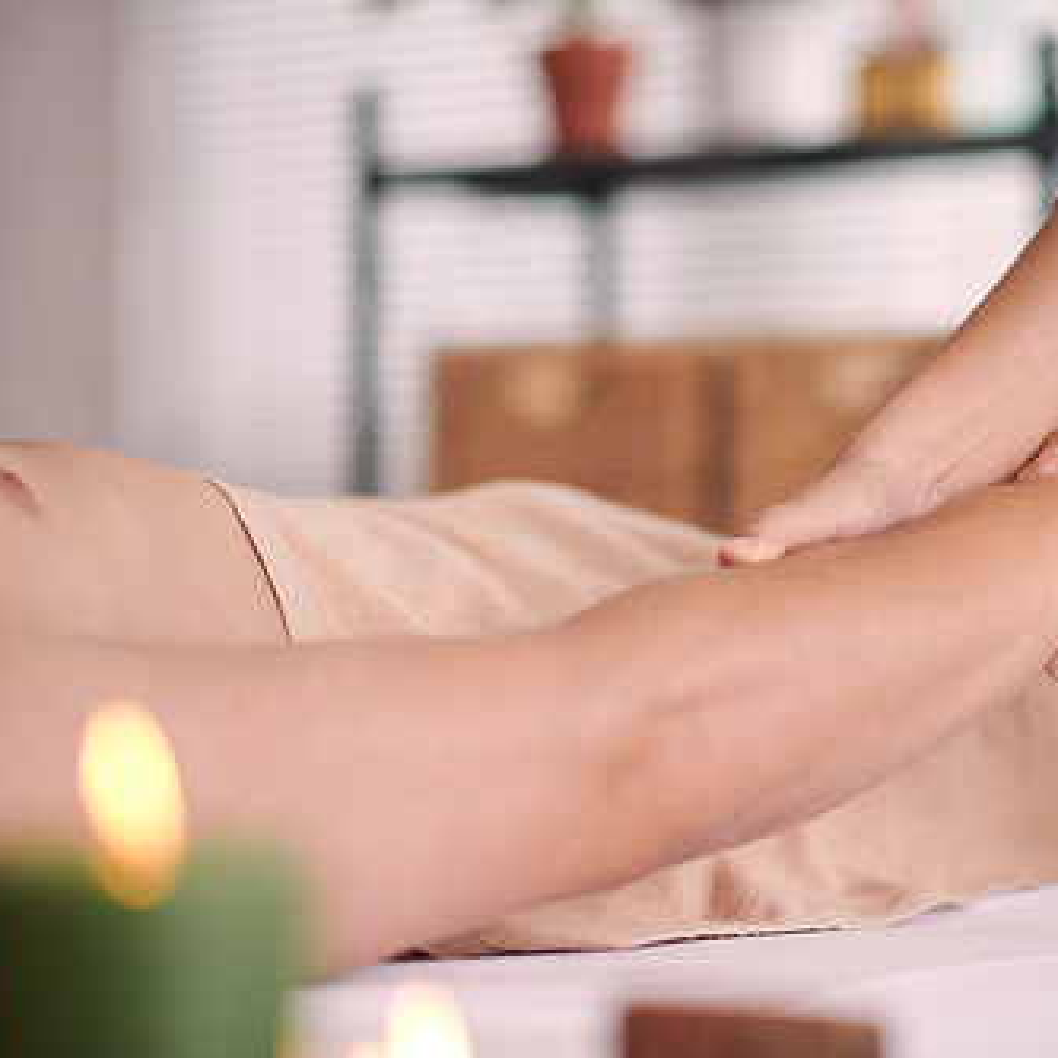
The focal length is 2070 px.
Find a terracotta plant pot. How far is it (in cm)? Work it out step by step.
Position in the image: (586, 96)
Endpoints: (583, 36), (589, 157)
Apparent size = sqrt((589 - 583)^2 + (157 - 36)^2) = 121 px
Real size: about 13.0 cm
Distance = focal length * real size / apparent size = 2070 * 13.0 / 121 = 222.4 cm
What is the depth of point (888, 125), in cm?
211.2
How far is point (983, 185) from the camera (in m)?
2.338
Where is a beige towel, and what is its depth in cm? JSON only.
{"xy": [910, 827], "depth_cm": 101.8}
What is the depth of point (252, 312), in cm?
277.4
